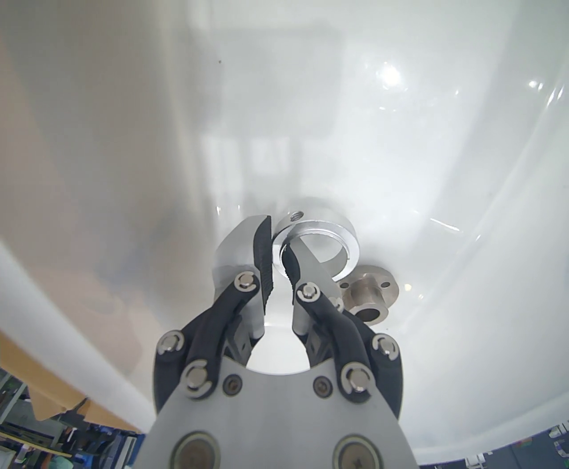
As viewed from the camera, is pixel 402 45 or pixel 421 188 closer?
pixel 402 45

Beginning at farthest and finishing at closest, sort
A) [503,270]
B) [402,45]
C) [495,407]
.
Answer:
[503,270]
[495,407]
[402,45]

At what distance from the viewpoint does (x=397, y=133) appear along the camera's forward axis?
0.104 m

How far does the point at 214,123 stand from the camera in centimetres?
10.4

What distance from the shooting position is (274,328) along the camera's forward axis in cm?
21.1

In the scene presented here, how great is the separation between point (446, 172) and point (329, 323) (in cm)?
10.8

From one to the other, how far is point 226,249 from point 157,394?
61mm

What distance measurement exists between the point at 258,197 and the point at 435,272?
0.147m

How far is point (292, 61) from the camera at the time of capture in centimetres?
8.9

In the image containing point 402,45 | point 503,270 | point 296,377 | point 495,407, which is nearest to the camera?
point 296,377

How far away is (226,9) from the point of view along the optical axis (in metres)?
0.079

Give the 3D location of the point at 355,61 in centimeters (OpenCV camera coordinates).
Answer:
(3.4, -7.6, 8.8)

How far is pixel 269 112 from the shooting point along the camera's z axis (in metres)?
0.101

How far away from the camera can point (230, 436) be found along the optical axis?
0.162 feet

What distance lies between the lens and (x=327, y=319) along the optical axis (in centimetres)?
7.8

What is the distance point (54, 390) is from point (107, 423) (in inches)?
3.27

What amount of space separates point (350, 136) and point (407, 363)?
0.210 m

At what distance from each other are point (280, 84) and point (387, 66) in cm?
4.7

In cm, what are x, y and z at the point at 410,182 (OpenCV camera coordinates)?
(7.6, -3.2, 11.9)

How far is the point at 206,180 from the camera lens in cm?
12.0

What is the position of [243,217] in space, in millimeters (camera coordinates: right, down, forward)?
(-22, -13, 136)

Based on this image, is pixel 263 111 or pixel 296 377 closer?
pixel 296 377

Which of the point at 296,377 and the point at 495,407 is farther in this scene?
the point at 495,407
